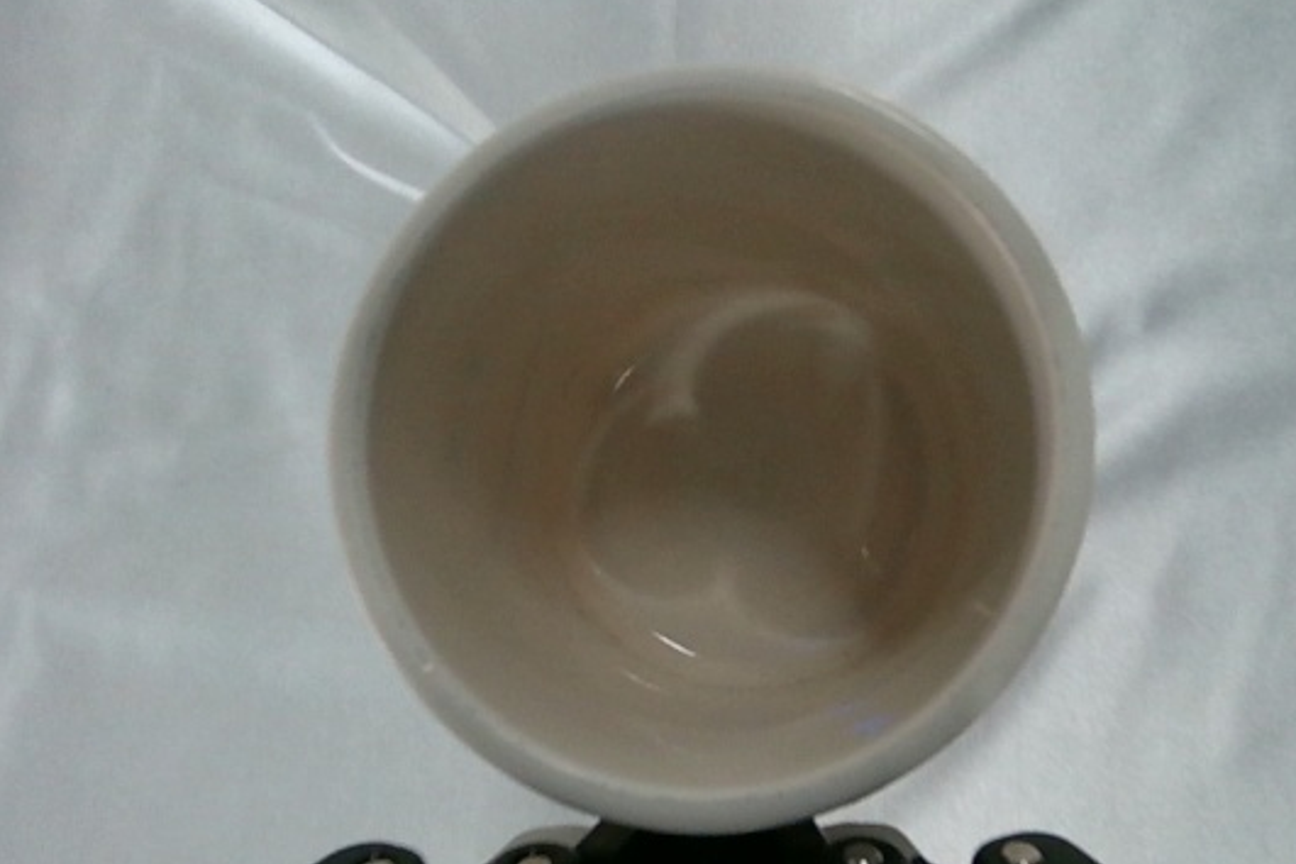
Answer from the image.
**If the photo were flipped vertically, which side would the white cloth located at [1255, 79] be on, left or right? Return JSON.**
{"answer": "right"}

**Going by the picture, should the white cloth located at [1255, 79] be shifted right or left to make it more off-centre? Return JSON.**
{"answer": "right"}

